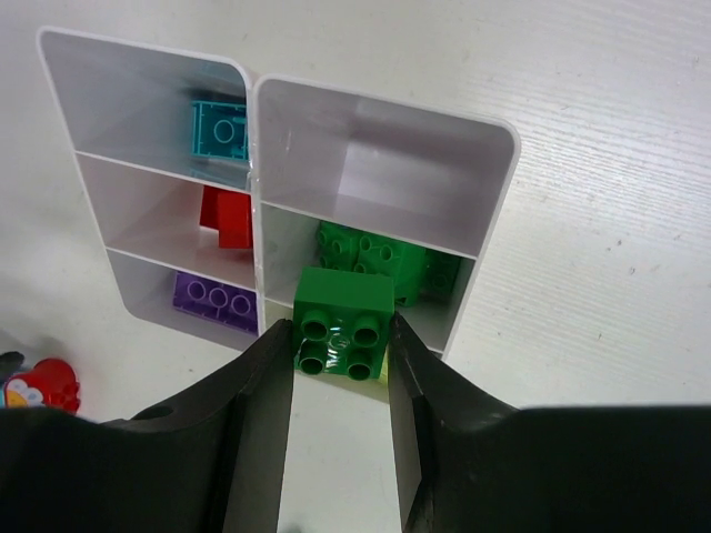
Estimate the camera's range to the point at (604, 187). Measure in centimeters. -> approximately 25.5 centimeters
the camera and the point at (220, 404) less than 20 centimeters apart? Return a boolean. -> true
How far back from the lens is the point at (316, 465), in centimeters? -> approximately 33.9 centimeters
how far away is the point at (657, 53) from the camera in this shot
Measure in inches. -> approximately 9.3 inches
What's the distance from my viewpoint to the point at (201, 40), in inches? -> approximately 11.6 inches
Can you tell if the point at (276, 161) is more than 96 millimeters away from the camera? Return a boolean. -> true
